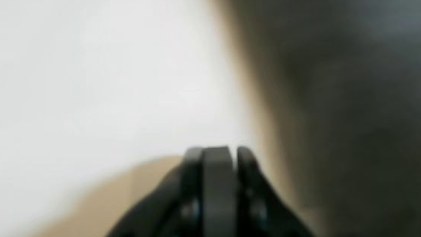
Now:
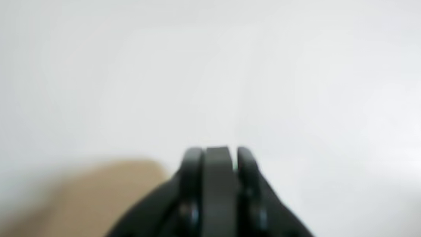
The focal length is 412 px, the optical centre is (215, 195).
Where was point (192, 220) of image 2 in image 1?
on the gripper
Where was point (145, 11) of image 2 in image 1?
out of view
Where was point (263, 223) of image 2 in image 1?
on the gripper
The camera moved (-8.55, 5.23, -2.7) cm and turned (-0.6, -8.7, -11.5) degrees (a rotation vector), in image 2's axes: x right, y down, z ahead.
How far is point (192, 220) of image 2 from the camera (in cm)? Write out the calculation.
Match in image 1: it moves with the camera, so can't triangulate
Estimated depth ≈ 9.2 cm
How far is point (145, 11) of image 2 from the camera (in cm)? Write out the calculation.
Match in image 1: out of view, so can't triangulate
Estimated depth ≈ 13.0 cm
